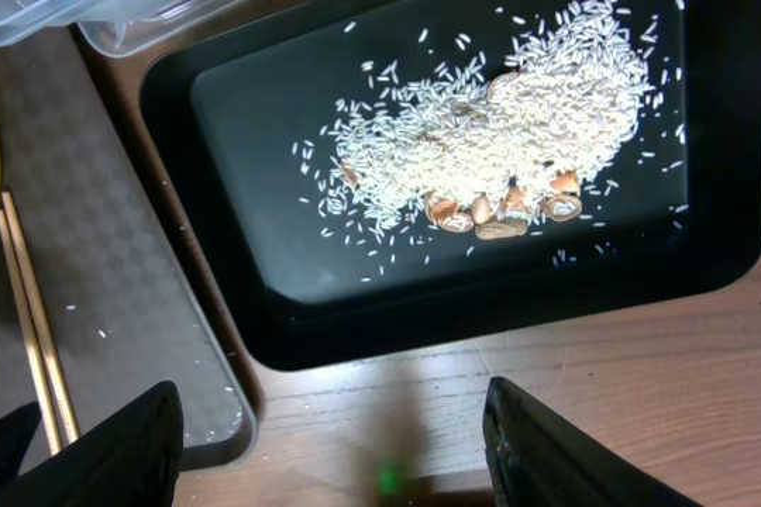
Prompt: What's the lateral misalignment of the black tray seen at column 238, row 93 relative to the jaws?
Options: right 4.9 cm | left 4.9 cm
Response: left 4.9 cm

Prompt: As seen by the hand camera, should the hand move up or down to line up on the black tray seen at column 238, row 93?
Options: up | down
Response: up

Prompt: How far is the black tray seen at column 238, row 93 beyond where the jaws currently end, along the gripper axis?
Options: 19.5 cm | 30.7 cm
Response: 19.5 cm

